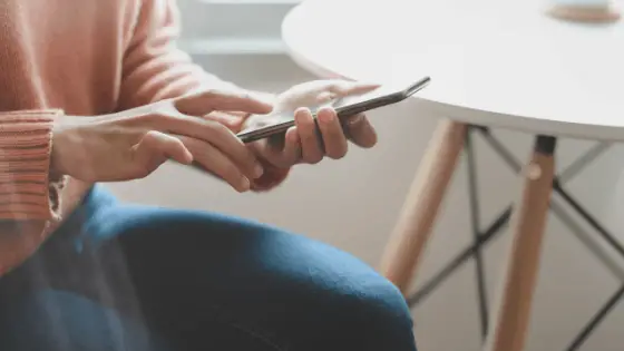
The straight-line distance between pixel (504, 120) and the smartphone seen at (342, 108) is 12.7 centimetres.
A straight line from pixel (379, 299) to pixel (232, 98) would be 19.8 centimetres long.
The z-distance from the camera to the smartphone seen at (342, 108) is 92.5 centimetres.
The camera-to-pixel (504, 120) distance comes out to 94.9 centimetres.
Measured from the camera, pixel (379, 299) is 98.2 centimetres away.
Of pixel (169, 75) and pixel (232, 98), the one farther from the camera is pixel (169, 75).
